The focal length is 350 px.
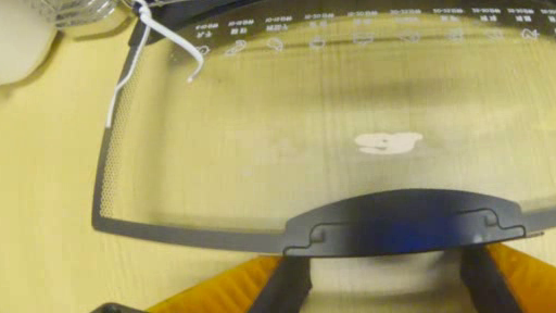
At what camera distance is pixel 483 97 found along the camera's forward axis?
0.504ft

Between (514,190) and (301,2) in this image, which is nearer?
(514,190)

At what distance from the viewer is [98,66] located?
0.243 meters

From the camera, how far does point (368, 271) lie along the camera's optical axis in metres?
0.156

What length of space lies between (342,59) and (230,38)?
0.238 ft

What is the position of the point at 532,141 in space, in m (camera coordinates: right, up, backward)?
(0.127, 0.003, -0.142)

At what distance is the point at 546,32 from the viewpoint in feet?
0.483

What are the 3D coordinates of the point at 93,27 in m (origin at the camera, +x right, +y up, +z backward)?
(-0.162, 0.107, -0.243)

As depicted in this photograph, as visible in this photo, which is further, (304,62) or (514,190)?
(304,62)

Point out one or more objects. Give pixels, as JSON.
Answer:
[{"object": "door hinges", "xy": [144, 11]}]

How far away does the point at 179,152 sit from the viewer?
19.6cm

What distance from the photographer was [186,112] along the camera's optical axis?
199 mm

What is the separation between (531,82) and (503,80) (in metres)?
0.018

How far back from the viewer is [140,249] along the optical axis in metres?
0.200

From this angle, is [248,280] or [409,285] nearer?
[248,280]

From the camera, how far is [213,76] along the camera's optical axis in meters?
0.198

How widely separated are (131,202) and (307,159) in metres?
0.113

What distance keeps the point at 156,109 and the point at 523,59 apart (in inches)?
8.71
